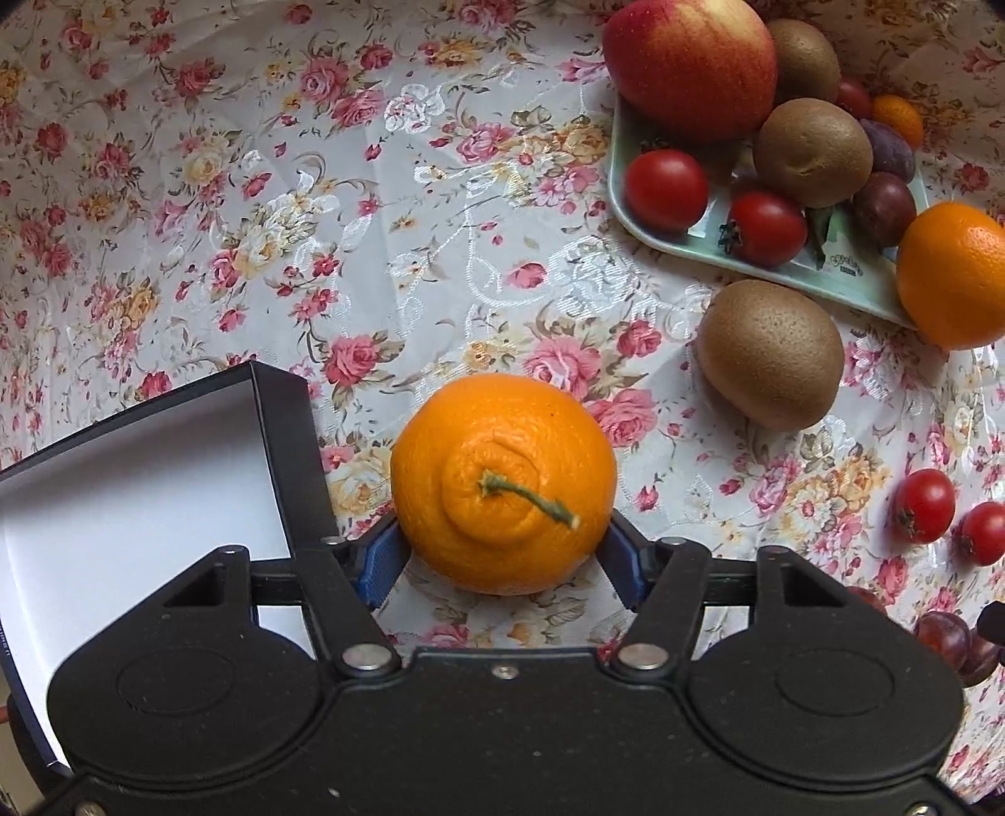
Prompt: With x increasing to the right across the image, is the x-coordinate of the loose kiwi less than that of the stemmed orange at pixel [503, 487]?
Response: no

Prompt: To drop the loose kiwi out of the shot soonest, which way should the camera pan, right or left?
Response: left

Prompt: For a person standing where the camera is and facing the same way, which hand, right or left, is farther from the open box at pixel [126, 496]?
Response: right

